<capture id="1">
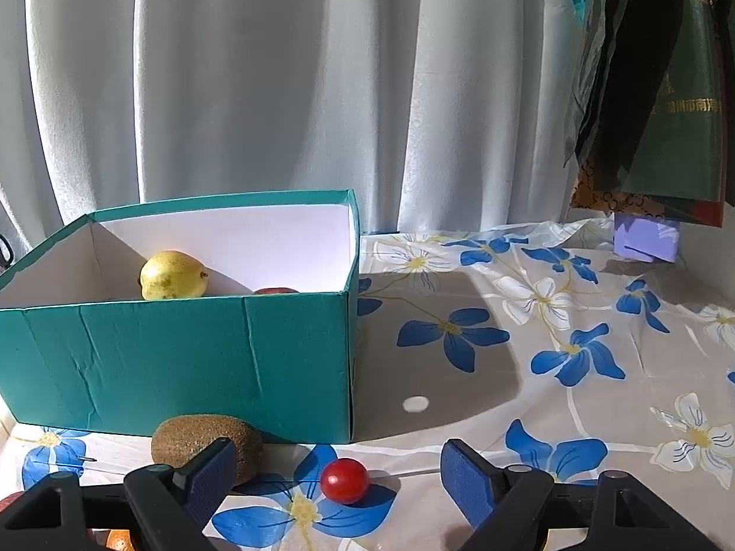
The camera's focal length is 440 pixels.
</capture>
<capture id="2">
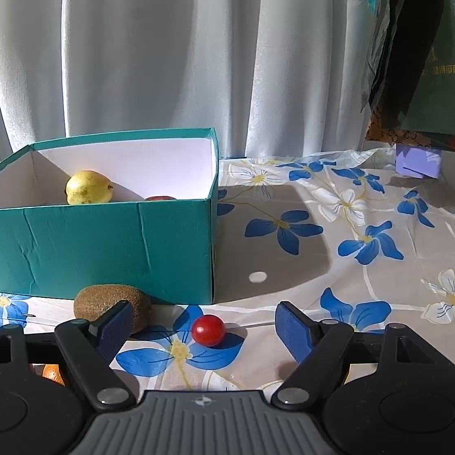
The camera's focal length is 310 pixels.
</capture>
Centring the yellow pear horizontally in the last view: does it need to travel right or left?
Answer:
right
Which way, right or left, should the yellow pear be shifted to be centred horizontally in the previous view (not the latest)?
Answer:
right
